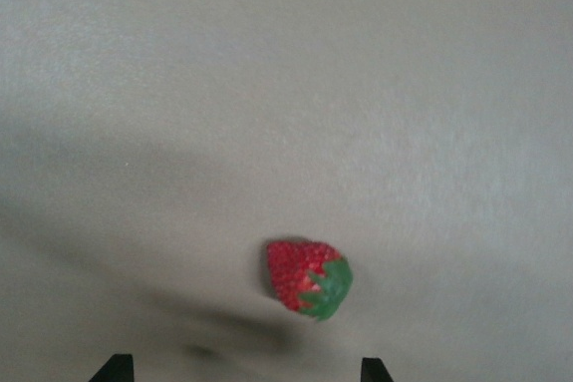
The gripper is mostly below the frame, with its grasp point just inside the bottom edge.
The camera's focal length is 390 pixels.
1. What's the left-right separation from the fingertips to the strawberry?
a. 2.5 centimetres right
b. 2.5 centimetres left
a. 2.5 centimetres right
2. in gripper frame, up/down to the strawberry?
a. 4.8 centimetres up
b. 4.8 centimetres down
a. 4.8 centimetres up
